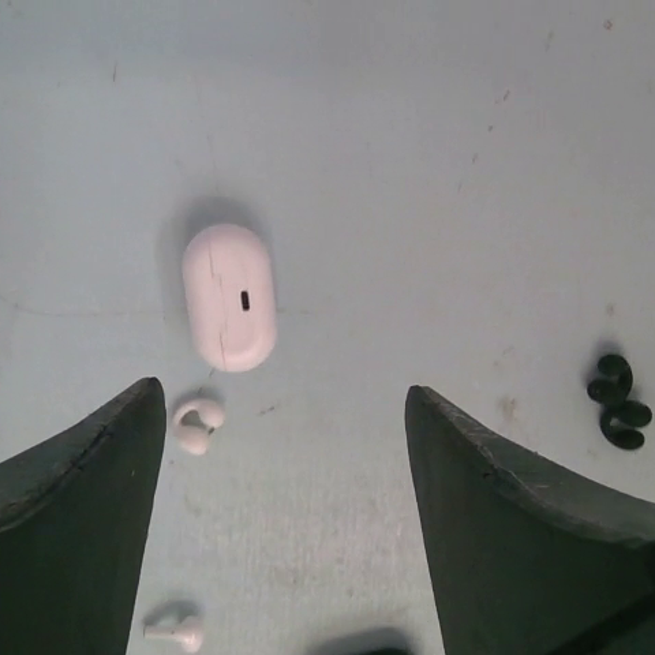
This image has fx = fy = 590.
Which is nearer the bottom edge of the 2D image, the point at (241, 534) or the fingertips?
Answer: The point at (241, 534).
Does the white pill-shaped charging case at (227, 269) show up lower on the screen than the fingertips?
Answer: No.
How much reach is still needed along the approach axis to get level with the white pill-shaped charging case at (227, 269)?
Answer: 10.2 centimetres.
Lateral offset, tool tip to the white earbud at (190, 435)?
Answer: Left by 4.5 centimetres.
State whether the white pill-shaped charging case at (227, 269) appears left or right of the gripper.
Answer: Left.
